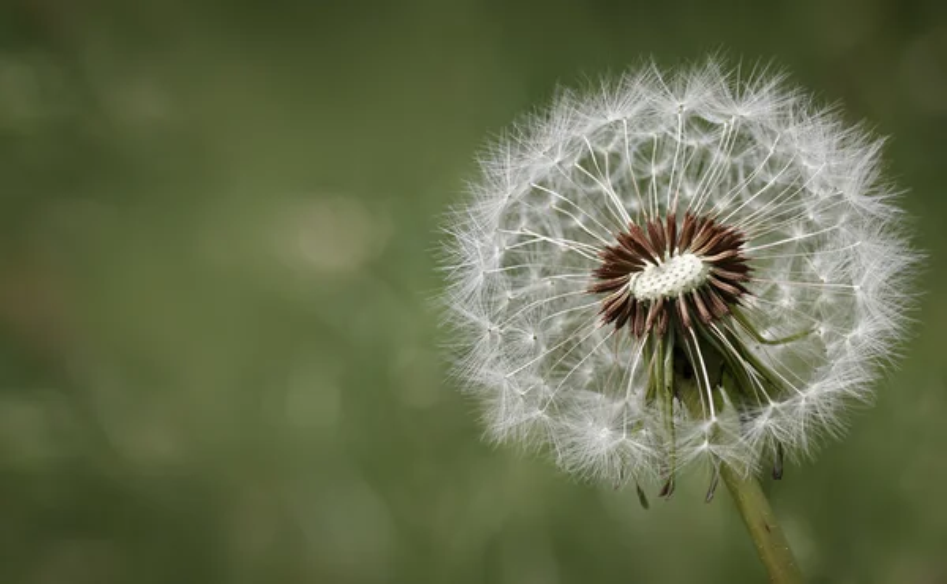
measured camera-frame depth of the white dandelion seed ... 13 centimetres
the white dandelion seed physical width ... 4 centimetres
